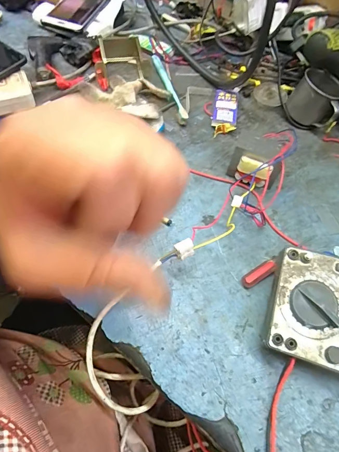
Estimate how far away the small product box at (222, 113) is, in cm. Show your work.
Opposite edges: (219, 90), (215, 137)
True size ≈ 7.7 cm
Size in the image = sqrt((219 - 215)^2 + (137 - 90)^2) = 47 px
Focal length ≈ 310 px
Distance = focal length * true size / size in the image = 310 * 7.7 / 47 = 50.8 cm
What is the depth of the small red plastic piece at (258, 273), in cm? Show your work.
Opposite edges: (242, 285), (276, 262)
True size ≈ 4.8 cm
Size in the image = sqrt((276 - 242)^2 + (285 - 262)^2) = 41 px
Distance = focal length * true size / size in the image = 310 * 4.8 / 41 = 36.3 cm
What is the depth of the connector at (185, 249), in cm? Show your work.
Opposite edges: (177, 252), (193, 244)
True size ≈ 2.0 cm
Size in the image = sqrt((193 - 177)^2 + (252 - 244)^2) = 18 px
Distance = focal length * true size / size in the image = 310 * 2.0 / 18 = 34.4 cm
